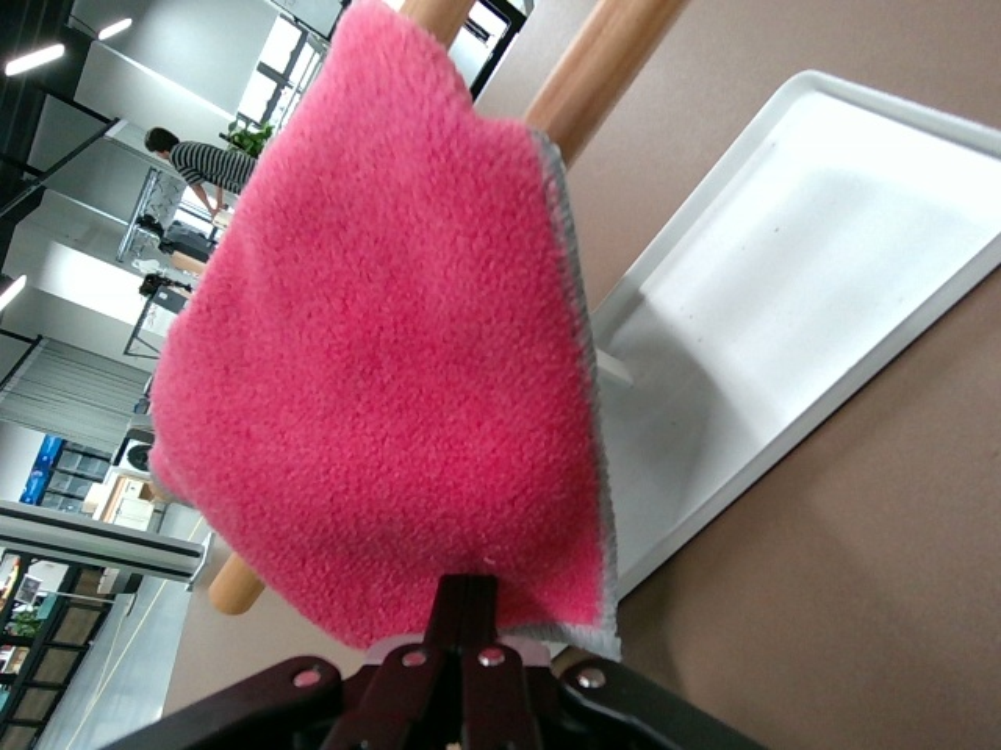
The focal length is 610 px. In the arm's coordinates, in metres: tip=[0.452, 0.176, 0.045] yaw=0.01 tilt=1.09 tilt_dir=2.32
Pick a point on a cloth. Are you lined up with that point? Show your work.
Cloth: at (390, 360)
Going straight down, the gripper lands at: (467, 610)
Error right in the picture ≈ 0.035 m, ignoring height (the point only appears left of the landing spot because of the viewpoint)
Error up in the picture ≈ 0.043 m
Picture right, in the arm's axes = (cos(yaw), sin(yaw)) = (cos(0.01), sin(0.01)) = (1.000, 0.010)
Picture up, in the arm's axes = (-sin(yaw), cos(yaw)) = (-0.010, 1.000)
Move = error right × picture right + error up × picture up = 0.035 × (1.000, 0.010) + 0.043 × (-0.010, 1.000) = (0.035, 0.043) m
Goal = tip + move = (0.452, 0.176) + (0.035, 0.043) = (0.487, 0.219) m
Distance to move = √(0.035² + 0.043²) = 0.055 m
Lined up (within 0.02 m)? 0.055 ≥ 0.02, so no
